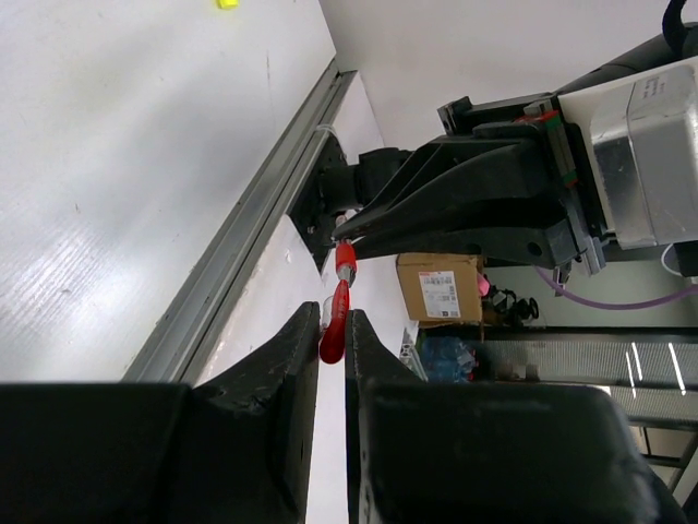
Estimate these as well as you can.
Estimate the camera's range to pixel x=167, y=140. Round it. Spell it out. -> Thirty-eight centimetres
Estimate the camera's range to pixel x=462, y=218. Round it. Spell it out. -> Twenty-one centimetres
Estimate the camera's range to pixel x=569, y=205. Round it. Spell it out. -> Seventeen centimetres
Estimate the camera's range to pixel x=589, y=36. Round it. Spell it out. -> Sixty-five centimetres
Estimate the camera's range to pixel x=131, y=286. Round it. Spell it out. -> Thirty-four centimetres
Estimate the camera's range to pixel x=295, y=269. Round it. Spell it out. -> Fifty-five centimetres
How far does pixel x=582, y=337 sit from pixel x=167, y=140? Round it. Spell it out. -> Four hundred six centimetres
